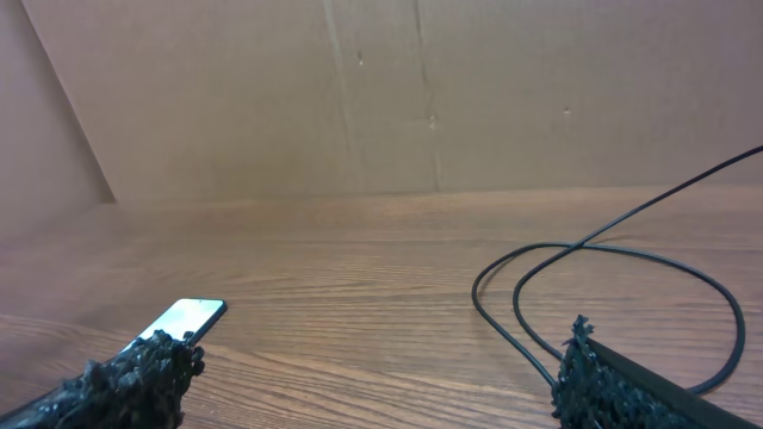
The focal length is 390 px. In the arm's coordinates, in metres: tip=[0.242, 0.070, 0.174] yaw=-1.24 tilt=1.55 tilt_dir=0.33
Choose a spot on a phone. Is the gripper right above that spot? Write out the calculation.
Phone: pixel (192, 315)
Going straight down, the gripper lands: below the picture
Offset right in the picture ≈ -0.251 m
Offset up in the picture ≈ 0.276 m
Picture right, in the arm's axes = (cos(yaw), sin(yaw)) = (cos(-1.24), sin(-1.24)) = (0.325, -0.946)
Picture up, in the arm's axes = (-sin(yaw), cos(yaw)) = (0.946, 0.325)
Move = offset right × picture right + offset up × picture up = -0.251 × (0.325, -0.946) + 0.276 × (0.946, 0.325) = (0.180, 0.327) m
Target = tip + move = (0.242, 0.070) + (0.180, 0.327) = (0.422, 0.397) m
Distance to move = √(0.180² + 0.327²) = 0.373 m
Lined up (within 0.02 m)? 0.373 ≥ 0.02, so no
